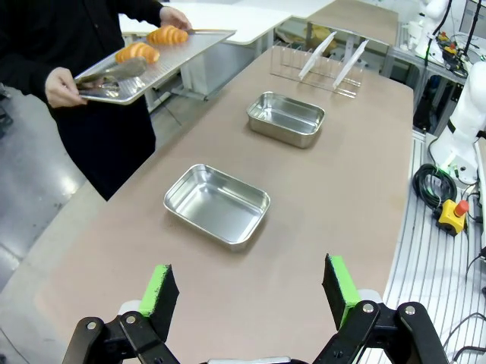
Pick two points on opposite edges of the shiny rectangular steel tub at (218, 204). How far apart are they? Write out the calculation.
Actual size ≈ 18.0 cm
Edge pixels: (179, 179), (256, 226)
Size in pixels = √((256 − 179)² + (226 − 179)²) = 90 px
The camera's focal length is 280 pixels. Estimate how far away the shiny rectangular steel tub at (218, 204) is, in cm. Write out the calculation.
Distance = focal length × actual size / size in pixels = 280 × 18.0 / 90 = 56.0 cm
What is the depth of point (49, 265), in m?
1.376
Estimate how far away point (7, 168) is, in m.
1.939
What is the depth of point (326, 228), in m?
0.524
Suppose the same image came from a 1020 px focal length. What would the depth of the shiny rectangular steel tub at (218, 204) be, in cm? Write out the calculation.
Distance = focal length × actual size / size in pixels = 1020 × 18.0 / 90 = 204.0 cm
